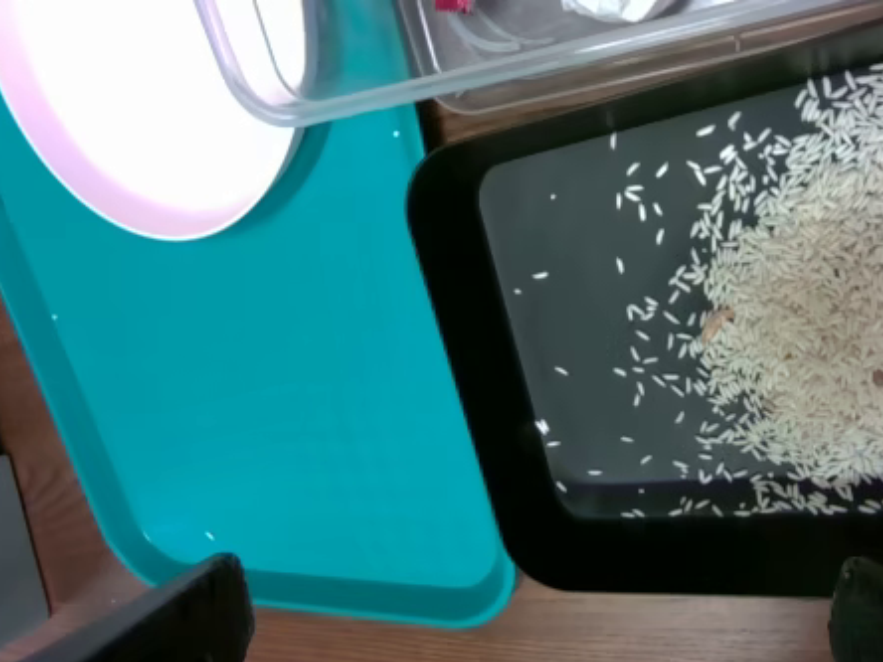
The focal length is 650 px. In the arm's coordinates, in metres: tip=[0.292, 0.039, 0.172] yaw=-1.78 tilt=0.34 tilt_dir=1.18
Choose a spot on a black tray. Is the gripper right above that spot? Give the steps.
Black tray: at (496, 231)
Going straight down, the gripper lands at: (688, 290)
Gap right in the image ~ -0.081 m
Gap up in the image ~ 0.016 m
Image right, in the arm's axes = (cos(yaw), sin(yaw)) = (cos(-1.78), sin(-1.78)) = (-0.208, -0.978)
Image up, in the arm's axes = (-sin(yaw), cos(yaw)) = (0.978, -0.208)
Move = gap right * image right + gap up * image up = -0.081 * (-0.208, -0.978) + 0.016 * (0.978, -0.208) = (0.032, 0.076) m
Goal = tip + move = (0.292, 0.039) + (0.032, 0.076) = (0.324, 0.115) m
Length of the move = sqrt(0.032**2 + 0.076**2) = 0.082 m
Lined up (within 0.02 m)? 0.082 >= 0.02, so no
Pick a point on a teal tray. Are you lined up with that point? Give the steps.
Teal tray: at (235, 354)
Going straight down, the gripper lands at: (688, 290)
Gap right in the image ~ -0.238 m
Gap up in the image ~ -0.061 m
Image right, in the arm's axes = (cos(yaw), sin(yaw)) = (cos(-1.78), sin(-1.78)) = (-0.208, -0.978)
Image up, in the arm's axes = (-sin(yaw), cos(yaw)) = (0.978, -0.208)
Move = gap right * image right + gap up * image up = -0.238 * (-0.208, -0.978) + (-0.061) * (0.978, -0.208) = (-0.010, 0.245) m
Goal = tip + move = (0.292, 0.039) + (-0.010, 0.245) = (0.282, 0.284) m
Length of the move = sqrt((-0.010)**2 + 0.245**2) = 0.245 m
Lined up (within 0.02 m)? 0.245 >= 0.02, so no
